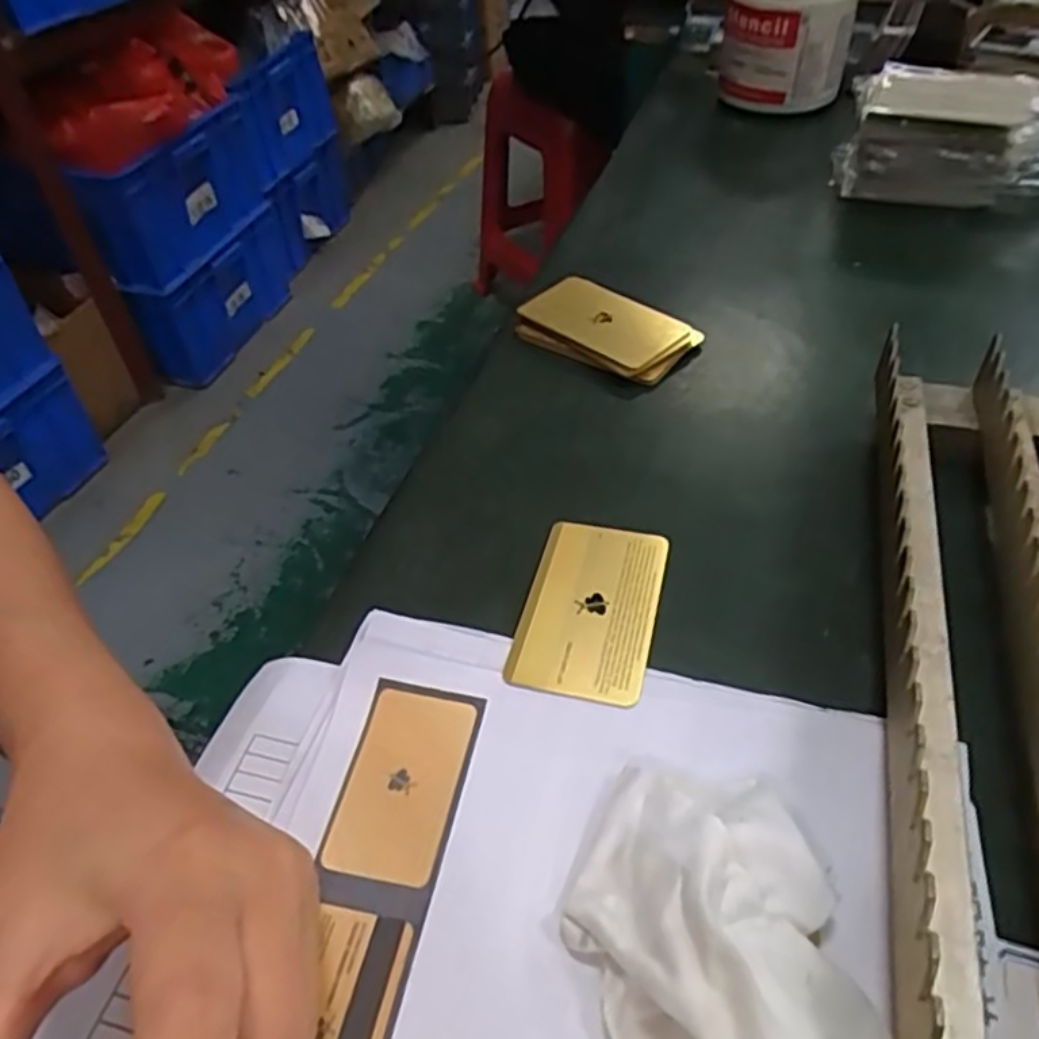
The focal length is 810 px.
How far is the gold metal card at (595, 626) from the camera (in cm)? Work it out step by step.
Edge pixels: (603, 527), (568, 697)
True span ≈ 6.7 cm
Span in the image = sqrt((603 - 568)^2 + (697 - 527)^2) = 174 px
Depth = focal length * true span / span in the image = 810 * 6.7 / 174 = 31.2 cm
